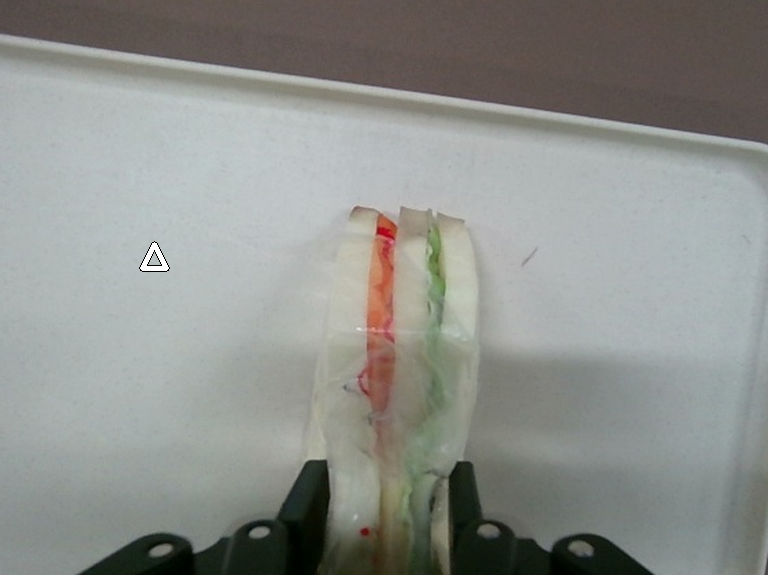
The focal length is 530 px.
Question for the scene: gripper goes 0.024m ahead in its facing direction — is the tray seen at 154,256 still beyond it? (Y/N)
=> Y.
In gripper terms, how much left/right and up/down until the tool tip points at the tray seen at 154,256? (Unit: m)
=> Left: 0.098m, then up: 0.068m.
